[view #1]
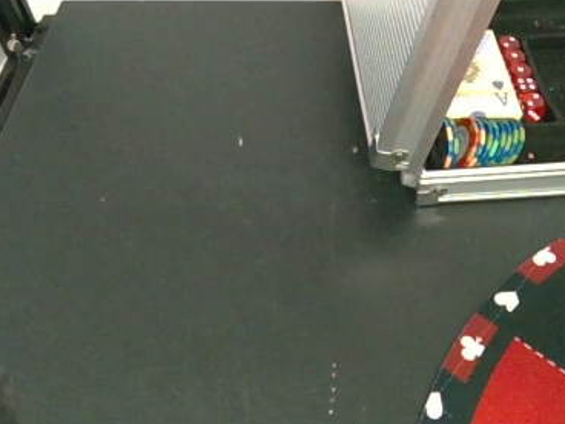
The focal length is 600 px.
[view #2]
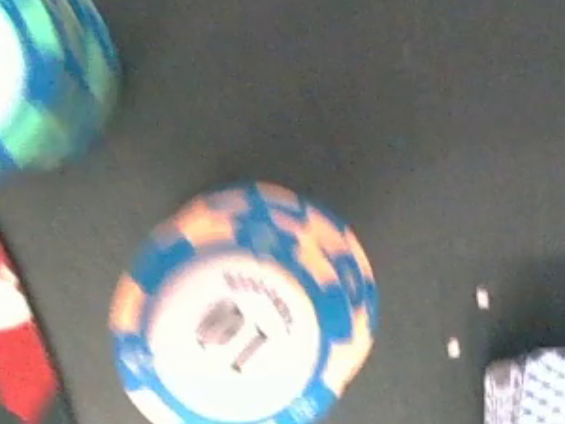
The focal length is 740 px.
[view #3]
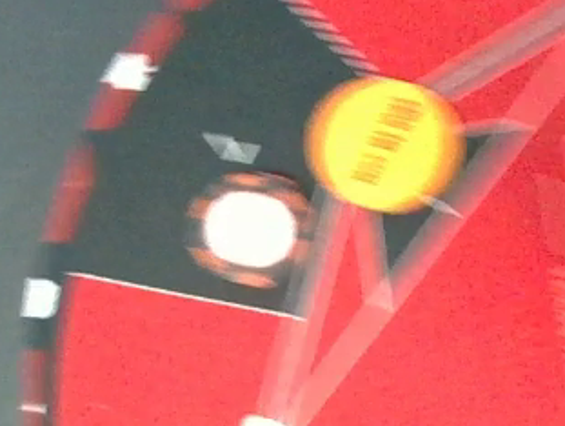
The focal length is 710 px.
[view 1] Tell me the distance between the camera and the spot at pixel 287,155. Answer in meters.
0.443 m.

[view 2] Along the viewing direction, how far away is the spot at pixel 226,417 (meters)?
I'd estimate 0.121 m.

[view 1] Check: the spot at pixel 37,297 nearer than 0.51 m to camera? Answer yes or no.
Yes.

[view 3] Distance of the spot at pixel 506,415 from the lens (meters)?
That's 0.234 m.

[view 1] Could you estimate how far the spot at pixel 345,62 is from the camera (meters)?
I'd say 0.505 m.

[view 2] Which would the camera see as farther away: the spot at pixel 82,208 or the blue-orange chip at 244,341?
I'd go with the spot at pixel 82,208.

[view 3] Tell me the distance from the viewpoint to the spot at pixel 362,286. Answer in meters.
0.254 m from the camera.

